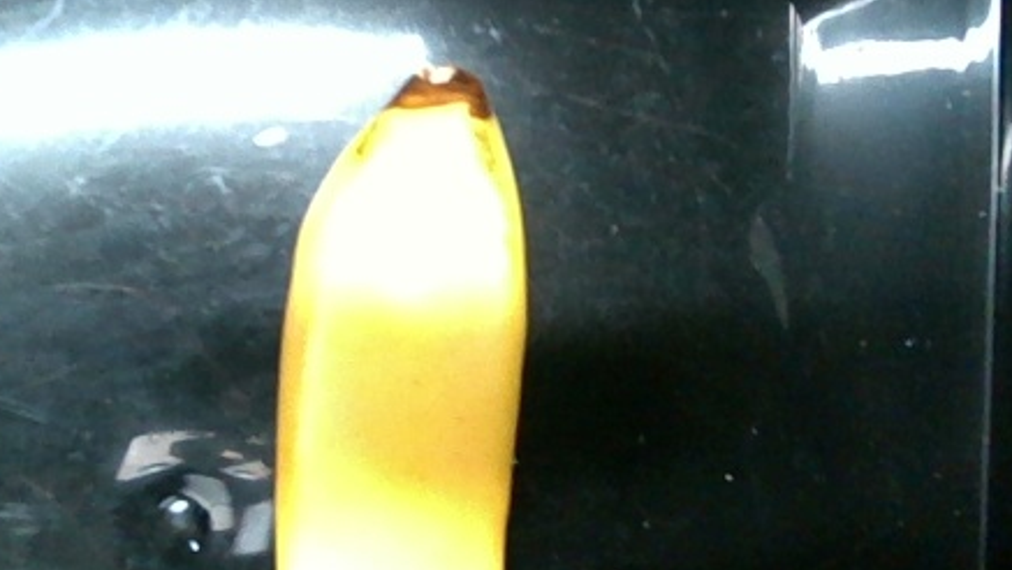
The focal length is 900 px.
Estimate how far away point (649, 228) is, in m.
0.163
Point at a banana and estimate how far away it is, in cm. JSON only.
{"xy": [404, 418], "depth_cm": 12.2}
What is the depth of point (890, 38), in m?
0.165
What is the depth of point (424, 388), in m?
0.122
